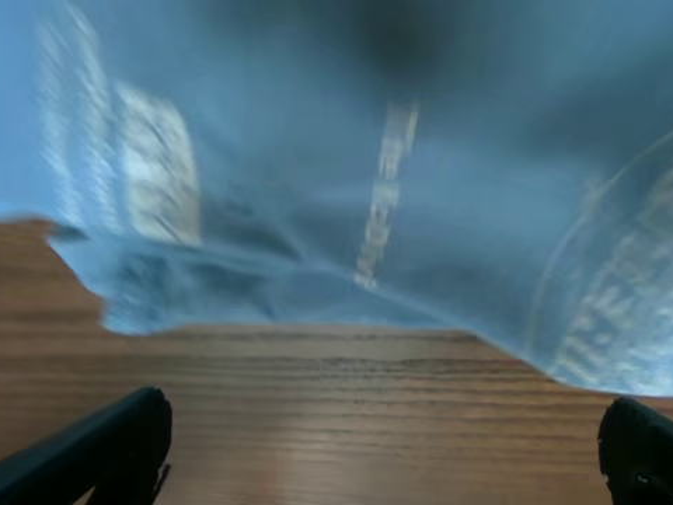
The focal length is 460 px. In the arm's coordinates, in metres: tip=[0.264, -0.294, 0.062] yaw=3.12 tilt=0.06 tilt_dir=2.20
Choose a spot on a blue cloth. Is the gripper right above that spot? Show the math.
Blue cloth: pixel (529, 173)
Going straight down, the gripper lands at: (380, 258)
Gap right in the picture ~ 0.045 m
Gap up in the picture ~ 0.030 m
Picture right, in the arm's axes = (cos(yaw), sin(yaw)) = (cos(3.12), sin(3.12)) = (-1.000, 0.022)
Picture up, in the arm's axes = (-sin(yaw), cos(yaw)) = (-0.022, -1.000)
Move = gap right * picture right + gap up * picture up = 0.045 * (-1.000, 0.022) + 0.030 * (-0.022, -1.000) = (-0.046, -0.029) m
Goal = tip + move = (0.264, -0.294) + (-0.046, -0.029) = (0.218, -0.323) m
Distance to move = sqrt((-0.046)**2 + (-0.029)**2) = 0.054 m
Lined up (within 0.02 m)? 0.054 >= 0.02, so no
